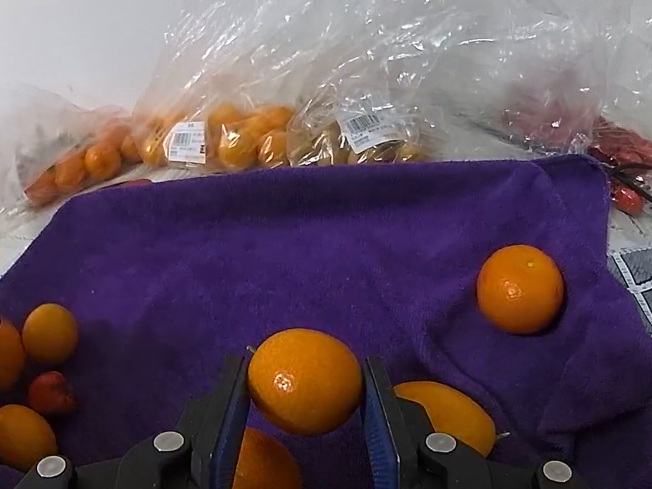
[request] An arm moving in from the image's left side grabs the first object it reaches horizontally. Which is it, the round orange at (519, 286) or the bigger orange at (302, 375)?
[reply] the bigger orange
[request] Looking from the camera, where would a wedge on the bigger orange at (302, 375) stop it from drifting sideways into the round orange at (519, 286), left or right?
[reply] right
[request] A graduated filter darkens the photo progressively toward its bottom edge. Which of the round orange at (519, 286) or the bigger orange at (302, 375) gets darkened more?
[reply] the bigger orange
